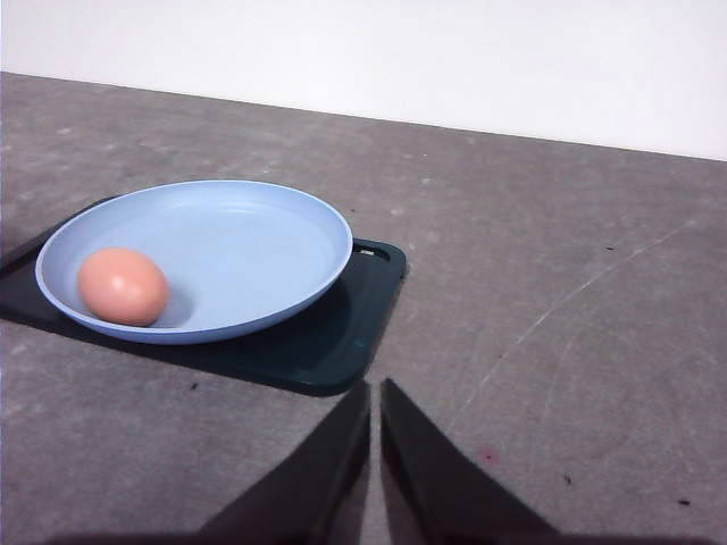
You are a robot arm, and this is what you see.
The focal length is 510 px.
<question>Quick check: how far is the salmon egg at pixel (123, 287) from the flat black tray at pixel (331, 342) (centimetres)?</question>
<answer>The distance is about 12 centimetres.</answer>
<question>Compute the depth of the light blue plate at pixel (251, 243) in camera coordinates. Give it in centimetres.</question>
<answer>Maybe 39 centimetres.</answer>
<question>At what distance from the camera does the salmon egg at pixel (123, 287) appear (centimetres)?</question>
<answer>About 29 centimetres.</answer>
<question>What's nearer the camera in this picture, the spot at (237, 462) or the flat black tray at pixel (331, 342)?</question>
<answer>I'd say the spot at (237, 462).</answer>
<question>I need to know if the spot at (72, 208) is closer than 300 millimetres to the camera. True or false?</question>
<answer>false</answer>
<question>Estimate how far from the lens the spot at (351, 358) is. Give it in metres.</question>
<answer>Around 0.29 metres.</answer>
